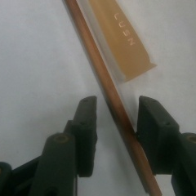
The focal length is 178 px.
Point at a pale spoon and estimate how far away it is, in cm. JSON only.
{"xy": [121, 40], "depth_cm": 10.0}
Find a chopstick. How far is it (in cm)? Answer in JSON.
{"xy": [109, 94], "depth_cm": 11.4}
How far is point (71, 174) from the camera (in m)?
0.050
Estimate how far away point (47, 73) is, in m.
0.113
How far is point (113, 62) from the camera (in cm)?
11.4
